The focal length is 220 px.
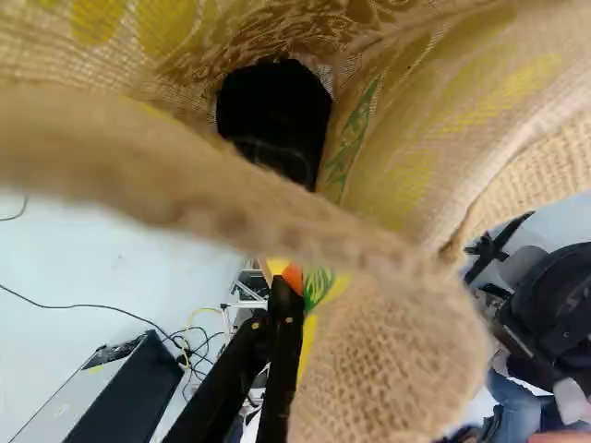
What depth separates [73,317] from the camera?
50.35 inches

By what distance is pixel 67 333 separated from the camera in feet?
4.292

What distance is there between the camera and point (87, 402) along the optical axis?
83.0 cm

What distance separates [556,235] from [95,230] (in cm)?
245.9

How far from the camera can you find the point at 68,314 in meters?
1.271

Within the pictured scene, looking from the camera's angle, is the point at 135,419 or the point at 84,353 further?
the point at 84,353

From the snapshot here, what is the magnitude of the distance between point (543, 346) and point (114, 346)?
2012mm

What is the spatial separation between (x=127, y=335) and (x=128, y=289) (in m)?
0.323

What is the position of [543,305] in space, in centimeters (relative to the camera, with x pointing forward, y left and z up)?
(67.6, -76.1, -23.9)

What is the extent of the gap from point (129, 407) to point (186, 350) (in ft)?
1.364

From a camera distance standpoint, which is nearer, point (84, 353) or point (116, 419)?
point (116, 419)

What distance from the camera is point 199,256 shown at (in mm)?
1208

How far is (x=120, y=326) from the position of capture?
1.306m

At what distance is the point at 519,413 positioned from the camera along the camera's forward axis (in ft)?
2.735

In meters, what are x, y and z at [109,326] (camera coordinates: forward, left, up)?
(1.303, 1.162, -0.575)

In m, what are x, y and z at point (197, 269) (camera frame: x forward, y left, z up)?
(1.234, 0.593, -0.221)

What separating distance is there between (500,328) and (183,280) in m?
1.508

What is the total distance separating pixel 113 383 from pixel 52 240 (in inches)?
32.47

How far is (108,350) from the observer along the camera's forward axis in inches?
48.72

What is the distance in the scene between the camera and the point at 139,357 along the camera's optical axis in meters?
1.088

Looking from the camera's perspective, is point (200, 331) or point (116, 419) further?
point (200, 331)
